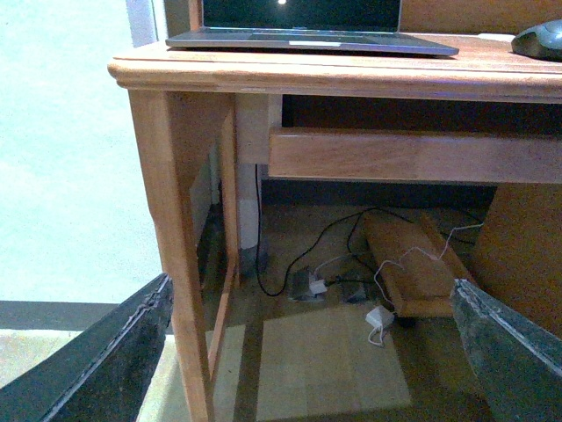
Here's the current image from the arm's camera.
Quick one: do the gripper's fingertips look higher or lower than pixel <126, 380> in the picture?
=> Higher
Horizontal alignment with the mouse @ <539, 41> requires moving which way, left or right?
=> Right
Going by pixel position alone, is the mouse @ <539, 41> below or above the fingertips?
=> Above
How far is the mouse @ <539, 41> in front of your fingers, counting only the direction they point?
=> Approximately 341 millimeters
